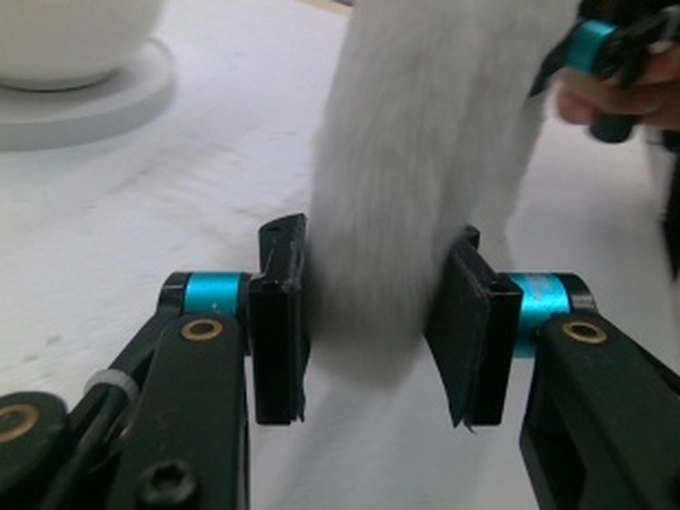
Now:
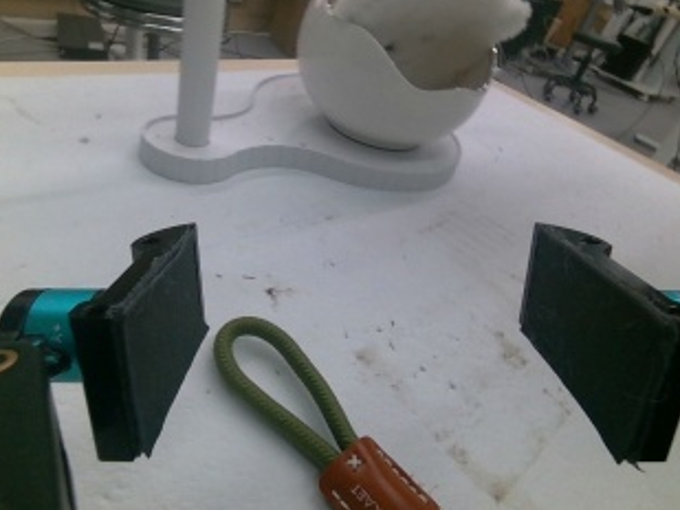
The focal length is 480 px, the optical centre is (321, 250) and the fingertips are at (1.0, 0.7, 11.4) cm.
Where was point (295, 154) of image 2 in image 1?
out of view
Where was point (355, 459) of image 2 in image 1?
out of view
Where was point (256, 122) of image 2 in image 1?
out of view
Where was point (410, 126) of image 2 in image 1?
[80, 49]
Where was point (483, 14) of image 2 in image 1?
out of view
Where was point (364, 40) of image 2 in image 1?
out of view
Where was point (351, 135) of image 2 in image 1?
[6, 83]
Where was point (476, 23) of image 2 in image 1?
out of view
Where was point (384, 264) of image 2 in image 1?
[51, 254]
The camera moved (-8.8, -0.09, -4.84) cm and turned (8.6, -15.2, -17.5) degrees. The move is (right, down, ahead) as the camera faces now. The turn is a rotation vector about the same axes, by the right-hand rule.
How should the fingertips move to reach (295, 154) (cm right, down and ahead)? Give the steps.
In image 1: out of view, so can't triangulate
Estimated depth: about 31.2 cm
Right of the camera = (x - centre x) * depth / focal length = (295 - 321) * 31.2 / 480 = -1.7 cm
Down from the camera = (y - centre y) * depth / focal length = (154 - 250) * 31.2 / 480 = -6.2 cm
From the fingertips = (right, down, depth) - fingertips = (-1.7, -6.2, 31.2) - (1.0, 0.7, 11.4) = (-2.7, -6.9, 19.8) cm
Between the fingers? no
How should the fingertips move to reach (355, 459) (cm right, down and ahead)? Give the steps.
In image 1: out of view, so can't triangulate
Estimated depth: about 15.2 cm
Right of the camera = (x - centre x) * depth / focal length = (355 - 321) * 15.2 / 480 = 1.1 cm
Down from the camera = (y - centre y) * depth / focal length = (459 - 250) * 15.2 / 480 = 6.6 cm
From the fingertips = (right, down, depth) - fingertips = (1.1, 6.6, 15.2) - (1.0, 0.7, 11.4) = (0.1, 5.9, 3.8) cm
Between the fingers? no
